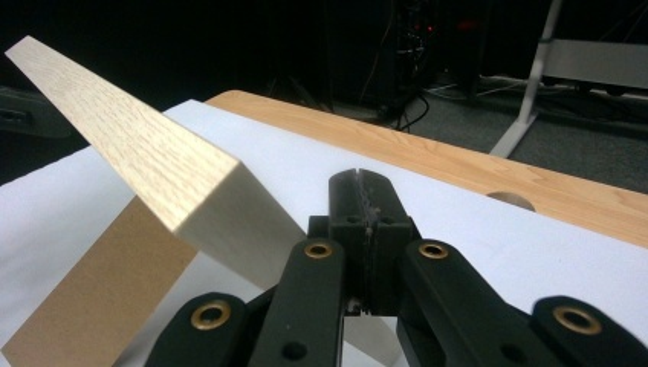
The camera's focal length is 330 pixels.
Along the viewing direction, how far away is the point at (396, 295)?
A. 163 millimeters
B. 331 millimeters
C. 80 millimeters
C

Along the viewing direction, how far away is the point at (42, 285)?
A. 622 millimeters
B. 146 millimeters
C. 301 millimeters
C

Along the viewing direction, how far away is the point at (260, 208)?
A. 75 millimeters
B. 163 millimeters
A

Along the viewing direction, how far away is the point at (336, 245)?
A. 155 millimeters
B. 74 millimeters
B

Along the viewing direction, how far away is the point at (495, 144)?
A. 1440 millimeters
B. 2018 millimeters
A

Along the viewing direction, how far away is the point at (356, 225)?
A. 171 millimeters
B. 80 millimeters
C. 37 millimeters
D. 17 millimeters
B

